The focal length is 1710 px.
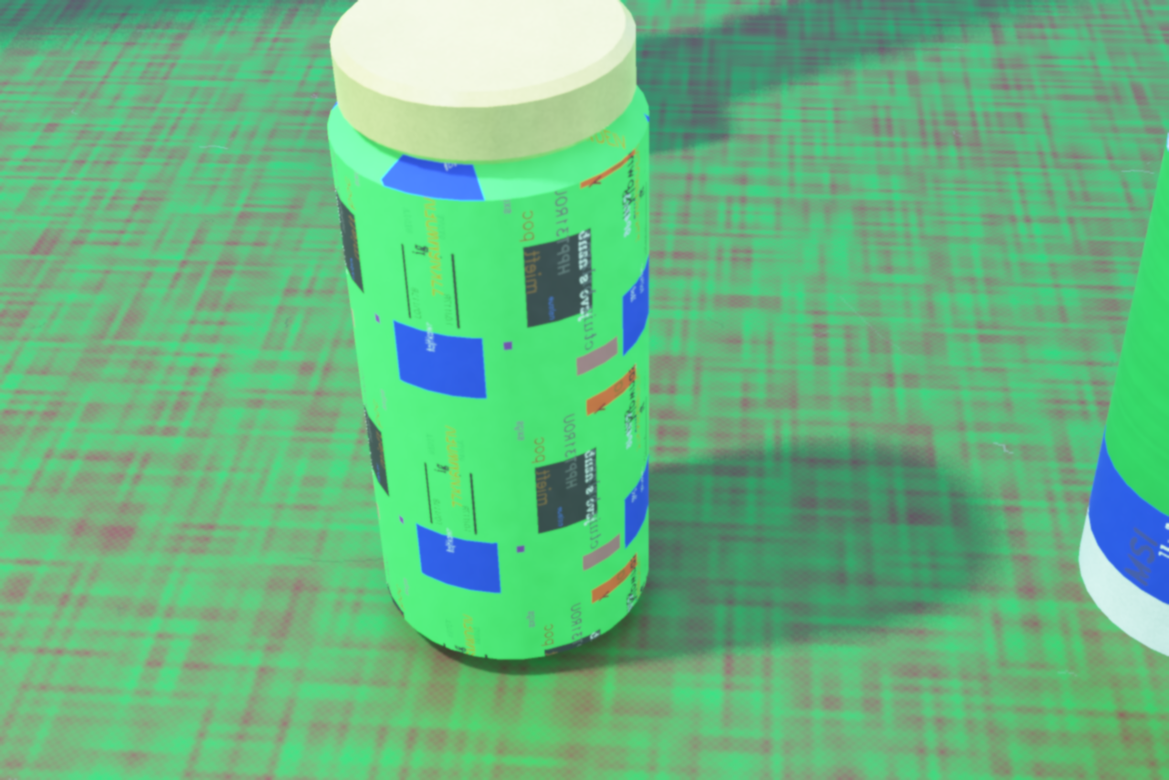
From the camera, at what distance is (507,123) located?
12.13 inches

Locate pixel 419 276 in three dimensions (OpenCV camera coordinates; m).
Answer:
(-0.032, -0.022, 0.328)

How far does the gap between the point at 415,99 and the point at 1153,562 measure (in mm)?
198

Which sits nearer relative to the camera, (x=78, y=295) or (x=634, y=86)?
(x=634, y=86)

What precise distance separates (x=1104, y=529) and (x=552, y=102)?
176 mm

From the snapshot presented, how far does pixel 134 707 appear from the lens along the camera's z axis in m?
0.39

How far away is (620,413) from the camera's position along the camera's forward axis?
0.36 m

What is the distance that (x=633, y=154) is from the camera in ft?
1.08

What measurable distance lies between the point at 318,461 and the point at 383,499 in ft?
0.26

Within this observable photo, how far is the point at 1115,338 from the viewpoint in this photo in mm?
491

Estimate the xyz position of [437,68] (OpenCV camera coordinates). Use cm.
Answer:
(-2.7, -5.9, 31.3)

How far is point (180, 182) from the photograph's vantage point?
57.1cm

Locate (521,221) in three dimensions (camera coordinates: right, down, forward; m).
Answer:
(-0.012, -0.031, 0.318)

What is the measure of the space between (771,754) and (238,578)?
13.9 cm

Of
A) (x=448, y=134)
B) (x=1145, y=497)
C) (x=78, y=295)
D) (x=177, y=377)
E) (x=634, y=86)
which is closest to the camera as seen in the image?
(x=448, y=134)

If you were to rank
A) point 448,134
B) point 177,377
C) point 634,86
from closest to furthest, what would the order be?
point 448,134, point 634,86, point 177,377

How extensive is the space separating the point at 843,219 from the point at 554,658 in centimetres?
20.7

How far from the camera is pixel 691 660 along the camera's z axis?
39.7 cm

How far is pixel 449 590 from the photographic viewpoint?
0.38 m

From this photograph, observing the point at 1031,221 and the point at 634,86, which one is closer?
the point at 634,86

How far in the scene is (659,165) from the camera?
573 mm

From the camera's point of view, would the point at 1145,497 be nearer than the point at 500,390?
No

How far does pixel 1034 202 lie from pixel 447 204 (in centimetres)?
29.0
